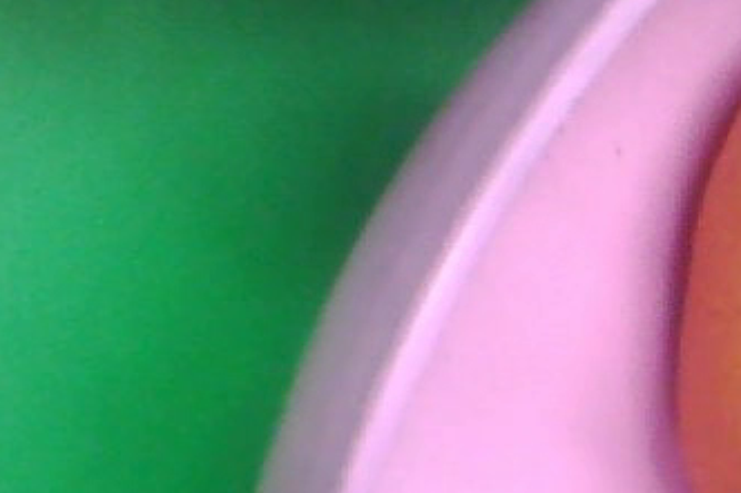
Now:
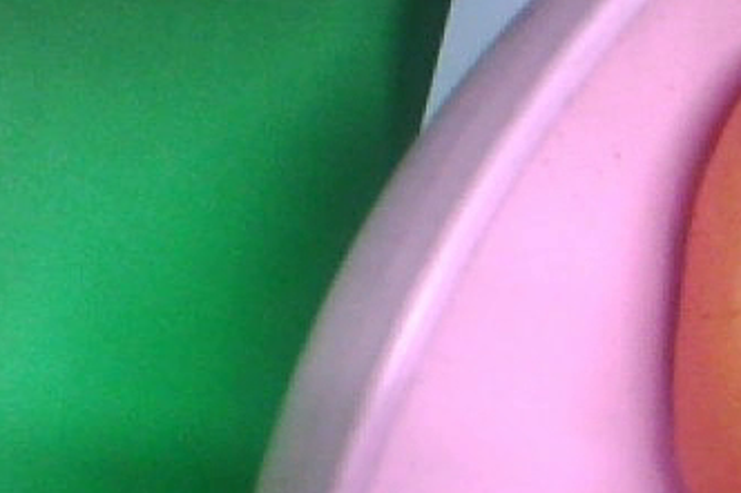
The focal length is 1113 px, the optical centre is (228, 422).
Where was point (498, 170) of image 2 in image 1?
moved
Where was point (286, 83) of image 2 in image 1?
out of view
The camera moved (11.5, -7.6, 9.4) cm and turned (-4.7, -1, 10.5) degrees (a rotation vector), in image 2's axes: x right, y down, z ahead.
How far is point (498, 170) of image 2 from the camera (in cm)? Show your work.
Same point in image 1: it moved, so can't triangulate
Depth by eye ~ 8.8 cm
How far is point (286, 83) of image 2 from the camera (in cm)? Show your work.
Same point in image 1: out of view, so can't triangulate
Depth by eye ~ 18.4 cm
